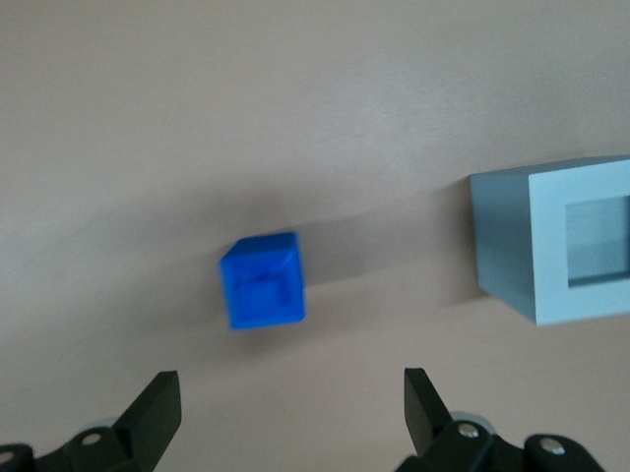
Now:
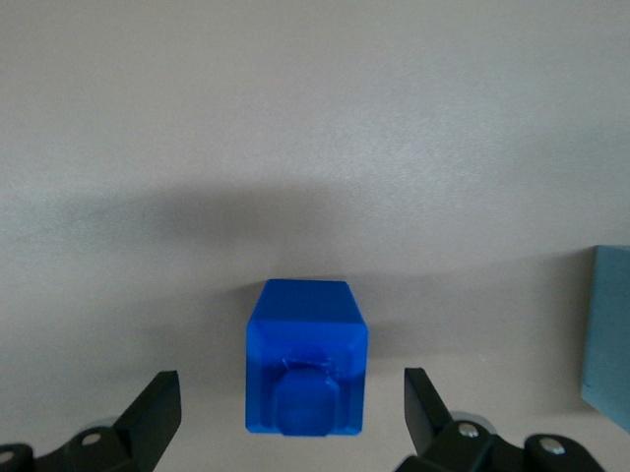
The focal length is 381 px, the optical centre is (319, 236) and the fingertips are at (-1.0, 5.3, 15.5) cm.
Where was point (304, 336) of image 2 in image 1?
[256, 261]
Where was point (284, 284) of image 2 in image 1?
[249, 239]
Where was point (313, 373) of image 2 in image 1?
[262, 280]
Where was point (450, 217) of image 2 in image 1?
[359, 173]
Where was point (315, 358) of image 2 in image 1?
[264, 273]
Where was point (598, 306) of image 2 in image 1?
[479, 218]
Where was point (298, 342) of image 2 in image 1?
[254, 266]
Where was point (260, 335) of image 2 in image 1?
[229, 267]
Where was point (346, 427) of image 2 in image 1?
[292, 313]
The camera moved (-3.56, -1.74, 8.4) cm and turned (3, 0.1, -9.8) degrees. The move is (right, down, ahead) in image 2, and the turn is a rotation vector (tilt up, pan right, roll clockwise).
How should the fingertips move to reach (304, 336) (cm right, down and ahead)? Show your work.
Same point in image 1: (256, 261)
Lens distortion: small
Without the rotation = (256, 261) rotated by (-3, -0.1, 9.8) degrees = (250, 270)
Disparity in y = 270 − 336 = -66 px
Pixels from centre = 270 − 236 = 34 px
Depth = (focal length × move down − pixels from centre × move ahead) ÷ disparity = (381 × (-1.74) − 34 × 8.4) ÷ (-66) = (-662.94 − 285.6) ÷ (-66) = -948.54 ÷ (-66) = 14.4 cm
Right of the camera = (x − centre x) × depth ÷ focal length = (304 − 319) × 14.4 ÷ 381 = -0.6 cm
Down from the camera = (y − centre y) × depth ÷ focal length = (336 − 236) × 14.4 ÷ 381 = 3.8 cm
From the fingertips = (right, down, depth) − fingertips = (-0.6, 3.8, 14.4) − (-1.0, 5.3, 15.5) = (0.4, -1.5, -1.1) cm
Between the fingers? maybe
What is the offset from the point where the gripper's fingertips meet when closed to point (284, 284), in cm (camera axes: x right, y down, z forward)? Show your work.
Same point in image 1: (249, 239)
Lens distortion: small
Without the rotation = (249, 239) rotated by (-3, -0.1, 9.8) degrees = (247, 247)
Disparity in x = 247 − 284 = -37 px
Pixels from centre = 247 − 319 = -72 px
Depth = (focal length × move right − pixels from centre × move ahead) ÷ disparity = (381 × (-3.56) − (-72) × 8.4) ÷ (-37) = (-1356.36 − (-604.8)) ÷ (-37) = -751.56 ÷ (-37) = 20.3 cm
Right of the camera = (x − centre x) × depth ÷ focal length = (284 − 319) × 20.3 ÷ 381 = -1.9 cm
Down from the camera = (y − centre y) × depth ÷ focal length = (284 − 236) × 20.3 ÷ 381 = 2.6 cm
From the fingertips = (right, down, depth) − fingertips = (-1.9, 2.6, 20.3) − (-1.0, 5.3, 15.5) = (-0.9, -2.7, 4.8) cm
Between the fingers? no
